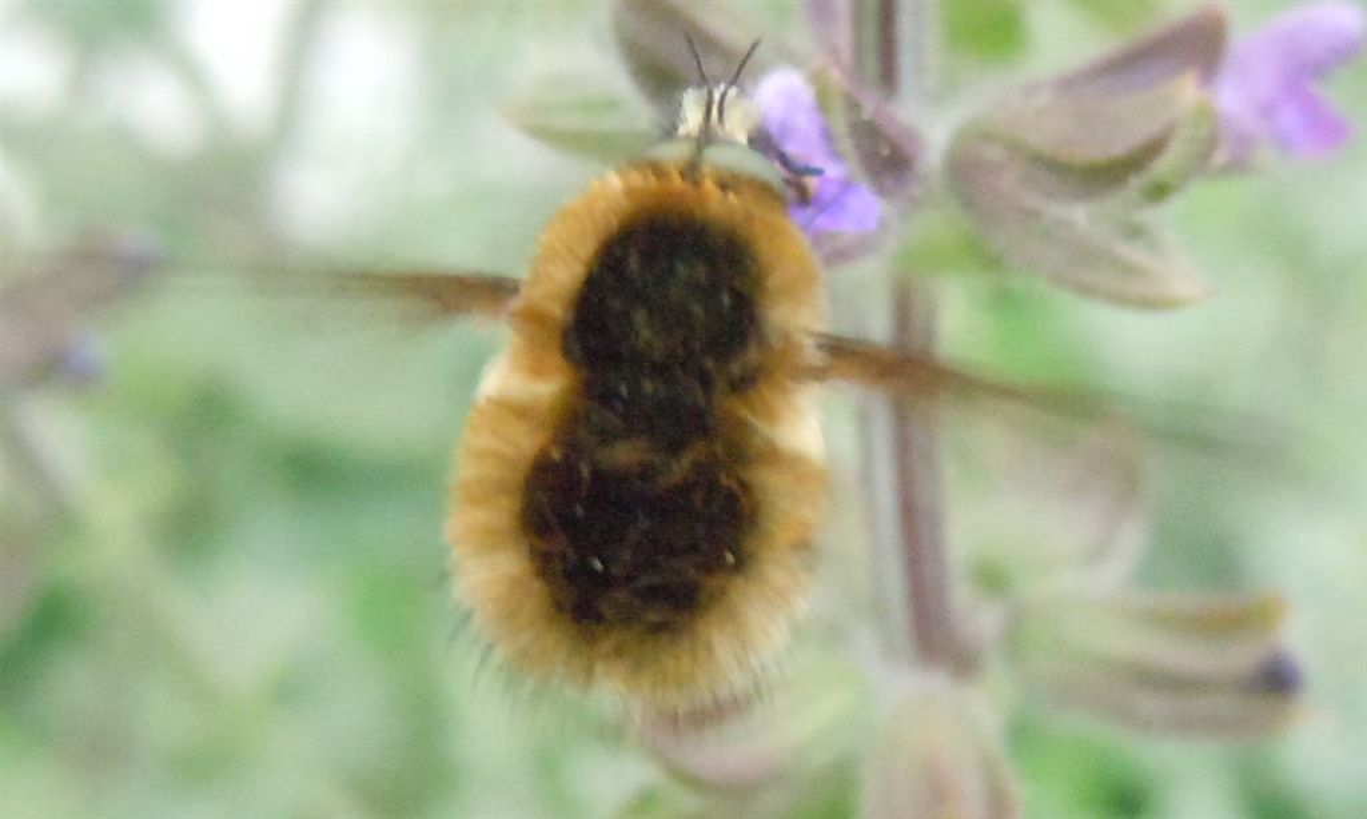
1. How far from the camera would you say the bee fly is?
5.1 cm from the camera.
